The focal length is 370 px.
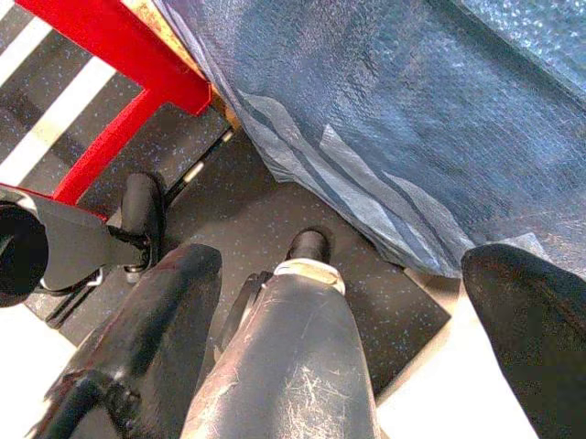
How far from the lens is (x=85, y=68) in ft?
1.99

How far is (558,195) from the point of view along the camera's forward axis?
159mm

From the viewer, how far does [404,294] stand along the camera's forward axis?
0.61 m

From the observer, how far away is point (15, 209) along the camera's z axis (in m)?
0.31

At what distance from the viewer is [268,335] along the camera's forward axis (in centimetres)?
15.5

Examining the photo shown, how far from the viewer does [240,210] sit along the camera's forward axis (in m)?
0.62

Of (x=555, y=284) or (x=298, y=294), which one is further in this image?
(x=298, y=294)

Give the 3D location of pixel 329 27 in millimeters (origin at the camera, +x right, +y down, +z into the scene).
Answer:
(17, -87, 172)

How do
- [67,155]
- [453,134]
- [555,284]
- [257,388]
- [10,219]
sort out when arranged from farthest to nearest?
[67,155]
[10,219]
[453,134]
[257,388]
[555,284]

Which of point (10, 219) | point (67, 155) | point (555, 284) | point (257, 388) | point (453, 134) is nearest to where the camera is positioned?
point (555, 284)

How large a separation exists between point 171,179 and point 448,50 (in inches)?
21.83

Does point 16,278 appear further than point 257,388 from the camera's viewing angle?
Yes

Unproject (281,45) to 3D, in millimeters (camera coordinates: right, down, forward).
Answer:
(-7, -96, 208)

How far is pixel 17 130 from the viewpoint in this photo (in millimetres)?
626

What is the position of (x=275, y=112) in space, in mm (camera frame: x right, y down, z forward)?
(-14, -78, 282)

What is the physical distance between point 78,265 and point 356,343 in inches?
13.15

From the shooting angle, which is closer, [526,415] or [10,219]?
[526,415]

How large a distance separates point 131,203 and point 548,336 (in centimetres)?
61.8

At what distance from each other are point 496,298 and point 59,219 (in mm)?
390

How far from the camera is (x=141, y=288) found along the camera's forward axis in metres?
0.07

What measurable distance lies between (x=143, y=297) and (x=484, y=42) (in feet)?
0.43

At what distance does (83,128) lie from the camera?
24.22 inches

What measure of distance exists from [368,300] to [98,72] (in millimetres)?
583
